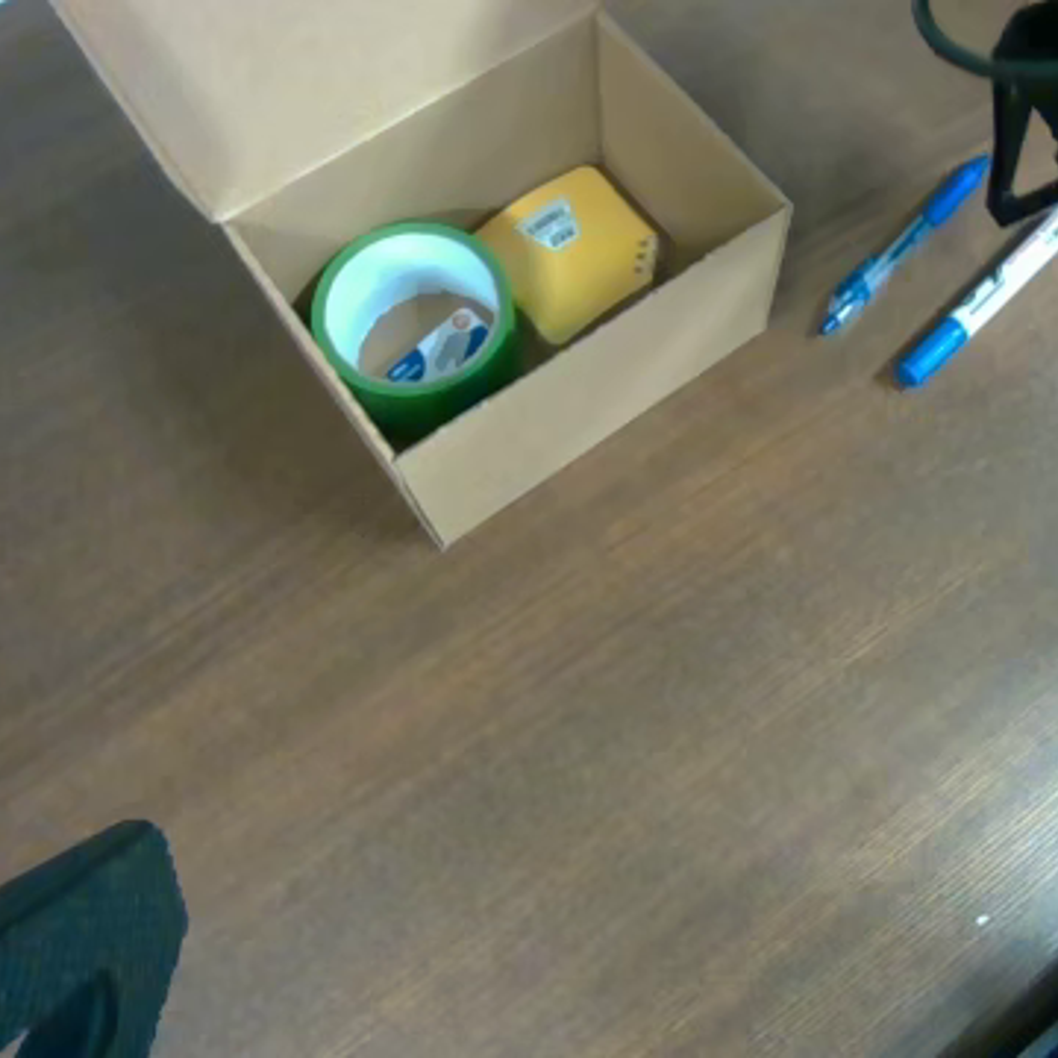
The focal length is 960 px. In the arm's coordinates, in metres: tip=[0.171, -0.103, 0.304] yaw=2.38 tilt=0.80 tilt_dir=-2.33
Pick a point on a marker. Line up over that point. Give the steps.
Marker: at (865, 283)
Where the gripper would land: (647, 872)
Offset right in the image: about 0.105 m
Offset up in the image: about 0.278 m
Image right, in the arm's axes = (cos(yaw), sin(yaw)) = (cos(2.38), sin(2.38)) = (-0.724, 0.690)
Image up, in the arm's axes = (-sin(yaw), cos(yaw)) = (-0.690, -0.724)
Move = offset right * image right + offset up * image up = 0.105 * (-0.724, 0.690) + 0.278 * (-0.690, -0.724) = (-0.268, -0.129) m
New position = tip + move = (0.171, -0.103) + (-0.268, -0.129) = (-0.097, -0.232) m
Length of the move = sqrt((-0.268)^2 + (-0.129)^2) = 0.297 m
Lined up already (within 0.02 m)? 0.297 >= 0.02, so no
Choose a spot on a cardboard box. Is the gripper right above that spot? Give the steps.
Cardboard box: at (336, 116)
Where the gripper would land: (647, 872)
Offset right in the image: about -0.133 m
Offset up in the image: about 0.292 m
Image right, in the arm's axes = (cos(yaw), sin(yaw)) = (cos(2.38), sin(2.38)) = (-0.724, 0.690)
Image up, in the arm's axes = (-sin(yaw), cos(yaw)) = (-0.690, -0.724)
Move = offset right * image right + offset up * image up = -0.133 * (-0.724, 0.690) + 0.292 * (-0.690, -0.724) = (-0.105, -0.303) m
New position = tip + move = (0.171, -0.103) + (-0.105, -0.303) = (0.066, -0.406) m
Length of the move = sqrt((-0.105)^2 + (-0.303)^2) = 0.321 m
Lined up (within 0.02 m)? 0.321 >= 0.02, so no
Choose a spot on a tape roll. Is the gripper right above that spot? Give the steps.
Tape roll: at (412, 260)
Where the gripper would land: (647, 872)
Offset right in the image: about -0.116 m
Offset up in the image: about 0.272 m
Image right, in the arm's axes = (cos(yaw), sin(yaw)) = (cos(2.38), sin(2.38)) = (-0.724, 0.690)
Image up, in the arm's axes = (-sin(yaw), cos(yaw)) = (-0.690, -0.724)
Move = offset right * image right + offset up * image up = -0.116 * (-0.724, 0.690) + 0.272 * (-0.690, -0.724) = (-0.104, -0.277) m
New position = tip + move = (0.171, -0.103) + (-0.104, -0.277) = (0.067, -0.380) m
Length of the move = sqrt((-0.104)^2 + (-0.277)^2) = 0.296 m
Lined up (within 0.02 m)? 0.296 >= 0.02, so no
